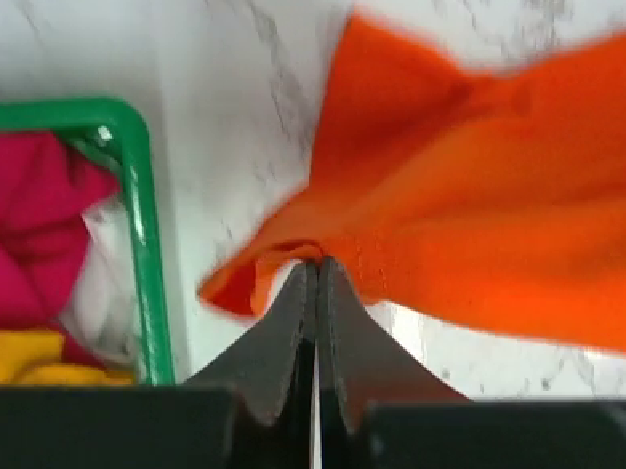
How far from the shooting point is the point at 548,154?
0.34 meters

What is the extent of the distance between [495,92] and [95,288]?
9.33 inches

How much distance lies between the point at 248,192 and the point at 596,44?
22.4 cm

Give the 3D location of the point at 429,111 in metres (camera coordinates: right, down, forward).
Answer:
(0.065, -0.068, 0.343)

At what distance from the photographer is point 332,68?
0.33 meters

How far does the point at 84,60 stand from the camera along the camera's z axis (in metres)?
0.31

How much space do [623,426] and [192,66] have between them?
0.31 m

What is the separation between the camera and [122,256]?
29.4 cm

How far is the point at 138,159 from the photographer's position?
26.4 centimetres

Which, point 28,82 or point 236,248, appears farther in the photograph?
point 236,248

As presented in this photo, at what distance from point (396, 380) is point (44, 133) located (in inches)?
8.80

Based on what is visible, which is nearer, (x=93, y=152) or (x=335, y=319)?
(x=335, y=319)

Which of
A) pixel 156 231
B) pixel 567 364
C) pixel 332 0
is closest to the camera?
pixel 156 231

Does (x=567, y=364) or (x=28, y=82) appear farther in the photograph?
(x=567, y=364)

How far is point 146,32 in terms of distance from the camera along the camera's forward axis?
311 mm

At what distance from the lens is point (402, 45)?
337 millimetres

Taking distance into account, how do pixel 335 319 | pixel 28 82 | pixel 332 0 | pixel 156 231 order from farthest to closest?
1. pixel 332 0
2. pixel 28 82
3. pixel 156 231
4. pixel 335 319

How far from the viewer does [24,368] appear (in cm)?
27.3

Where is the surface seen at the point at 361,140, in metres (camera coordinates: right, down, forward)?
(0.026, -0.052, 0.340)

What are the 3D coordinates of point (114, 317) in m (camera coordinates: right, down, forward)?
(-0.098, 0.041, 0.315)

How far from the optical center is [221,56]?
1.053 ft

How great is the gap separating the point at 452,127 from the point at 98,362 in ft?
0.70

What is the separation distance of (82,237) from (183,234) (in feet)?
0.17
